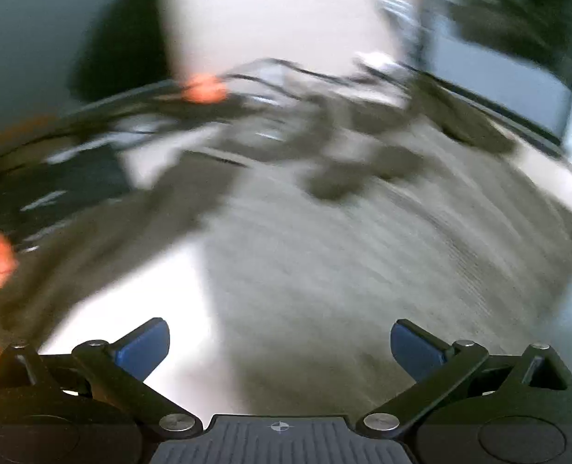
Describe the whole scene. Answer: A large piece of grey cloth lies loosely spread and wrinkled over a white surface, with dark items and small patches of orange towards the left. The view is blurry, as if the camera were moving. Two black gripper fingers with blue pads reach in from the bottom corners.
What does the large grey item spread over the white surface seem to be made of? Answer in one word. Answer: Fabric
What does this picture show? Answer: It shows a blurry view of a rumpled grey cloth on a white surface, with a black and blue two-fingered gripper in the foreground.
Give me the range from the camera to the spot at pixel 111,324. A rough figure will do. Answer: 252mm
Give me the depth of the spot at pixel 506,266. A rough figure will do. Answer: 262mm
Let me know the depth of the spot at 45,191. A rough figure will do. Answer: 345mm
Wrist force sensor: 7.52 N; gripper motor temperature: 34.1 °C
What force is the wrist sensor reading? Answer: The wrist force sensor reads 7.52 N.
